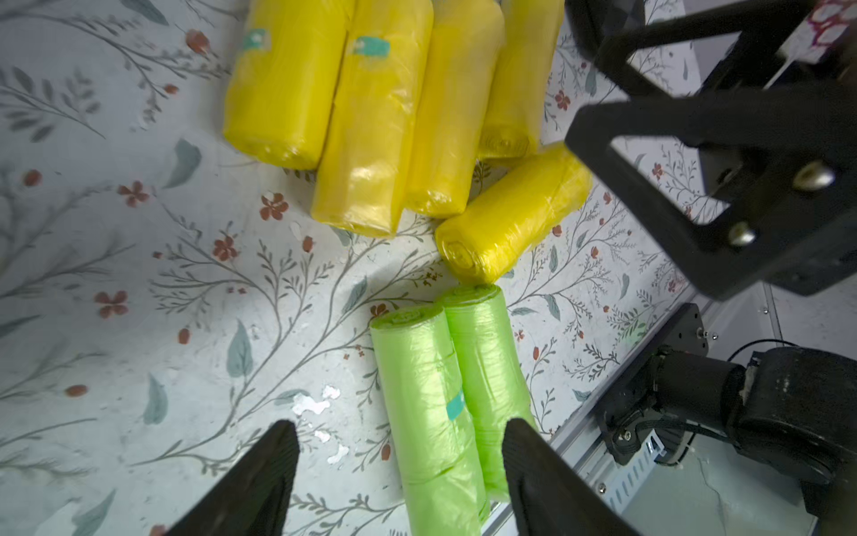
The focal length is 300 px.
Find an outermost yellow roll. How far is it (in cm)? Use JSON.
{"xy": [287, 65], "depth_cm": 14.9}
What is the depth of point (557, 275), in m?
0.28
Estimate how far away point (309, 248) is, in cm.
19.2
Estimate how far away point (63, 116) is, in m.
0.15
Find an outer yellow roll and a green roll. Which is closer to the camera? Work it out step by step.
Outer yellow roll: pixel (507, 220), depth ≈ 20.0 cm
Green roll: pixel (415, 350), depth ≈ 17.1 cm
Depths: 17.1 < 20.0
Closer to the camera: green roll
